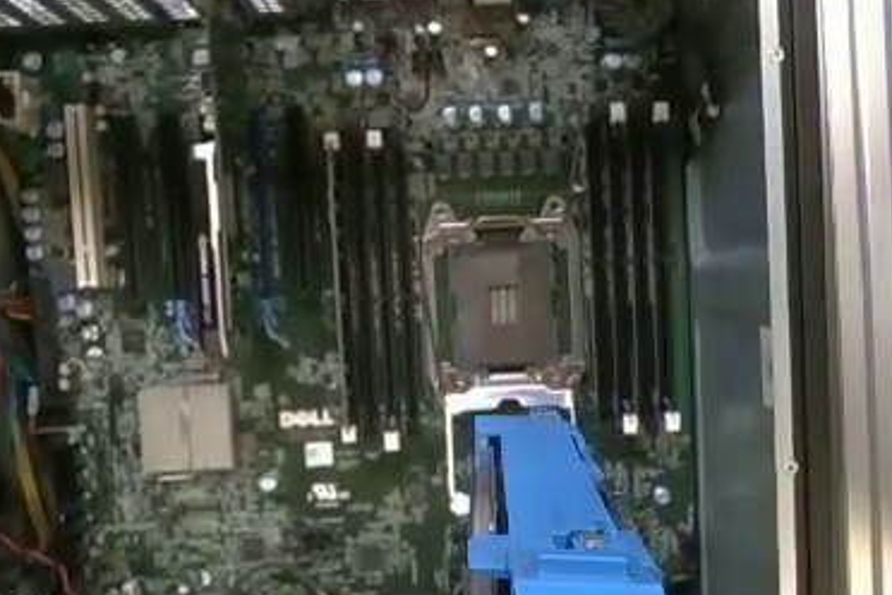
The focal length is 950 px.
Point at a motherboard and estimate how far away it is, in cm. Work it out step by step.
Pixel: (334, 236)
Endpoints: (37, 325), (684, 264)
Span in pixels = sqrt((684 - 37)^2 + (325 - 264)^2) = 650 px
Actual span ≈ 32.1 cm
Distance from the camera = focal length * actual span / span in pixels = 950 * 32.1 / 650 = 46.9 cm
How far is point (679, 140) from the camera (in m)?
0.47
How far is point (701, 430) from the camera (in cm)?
47.0
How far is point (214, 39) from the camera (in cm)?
43.2
